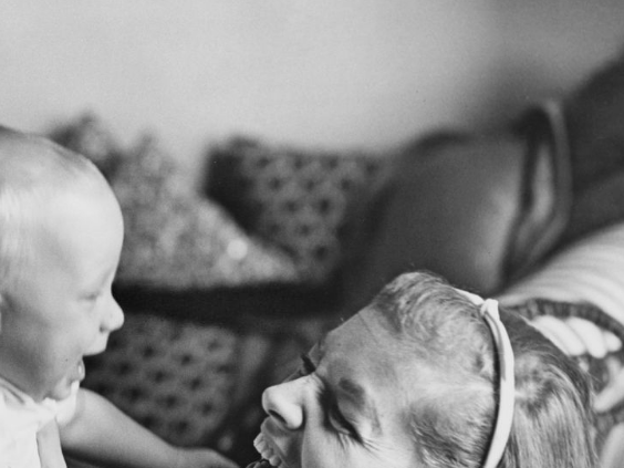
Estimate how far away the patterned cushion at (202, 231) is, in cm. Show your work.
Edge pixels: (137, 145), (293, 281)
Real size: about 26.9 cm
Apparent size = sqrt((293 - 137)^2 + (281 - 145)^2) = 207 px
Focal length: about 920 px
Distance from the camera = focal length * real size / apparent size = 920 * 26.9 / 207 = 119.6 cm
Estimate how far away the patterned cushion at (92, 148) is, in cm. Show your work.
Edge pixels: (55, 128), (115, 172)
Real size: about 8.8 cm
Apparent size = sqrt((115 - 55)^2 + (172 - 128)^2) = 74 px
Distance from the camera = focal length * real size / apparent size = 920 * 8.8 / 74 = 109.4 cm
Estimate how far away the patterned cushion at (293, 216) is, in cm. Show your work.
Edge pixels: (207, 156), (349, 222)
Real size: about 20.1 cm
Apparent size = sqrt((349 - 207)^2 + (222 - 156)^2) = 157 px
Distance from the camera = focal length * real size / apparent size = 920 * 20.1 / 157 = 117.8 cm
